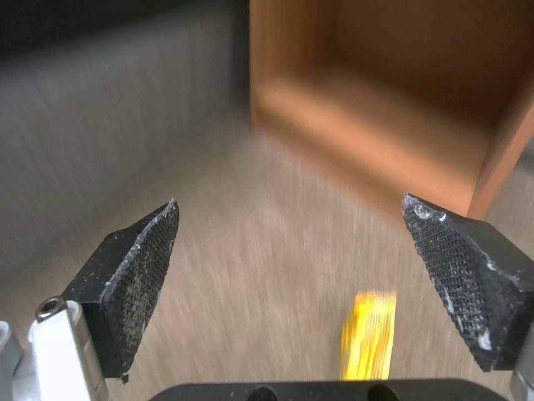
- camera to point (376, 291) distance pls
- 37.8 centimeters
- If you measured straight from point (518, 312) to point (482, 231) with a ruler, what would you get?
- 2.1 centimeters
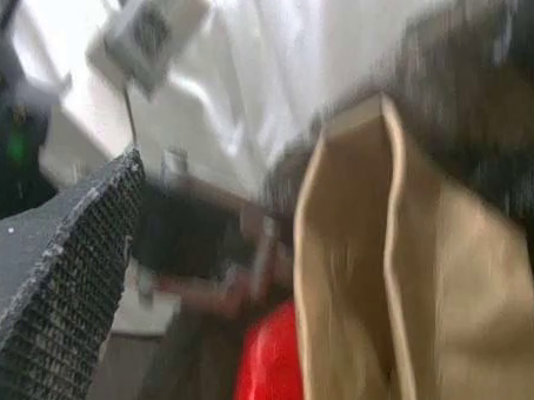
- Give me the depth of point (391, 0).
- 31.6 centimeters
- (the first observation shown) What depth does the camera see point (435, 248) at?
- 9.6 centimeters
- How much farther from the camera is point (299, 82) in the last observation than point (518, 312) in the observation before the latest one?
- 27.3 centimeters
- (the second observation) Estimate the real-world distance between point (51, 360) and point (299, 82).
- 26.2 centimeters
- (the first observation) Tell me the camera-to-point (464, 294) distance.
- 8.4 centimeters
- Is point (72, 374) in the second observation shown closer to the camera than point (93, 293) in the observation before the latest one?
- No
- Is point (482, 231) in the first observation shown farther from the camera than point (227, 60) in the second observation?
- No
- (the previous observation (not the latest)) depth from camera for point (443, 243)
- 9.3 centimeters
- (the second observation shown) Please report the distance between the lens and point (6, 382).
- 8.5 centimeters
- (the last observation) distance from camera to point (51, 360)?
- 9.6 centimeters
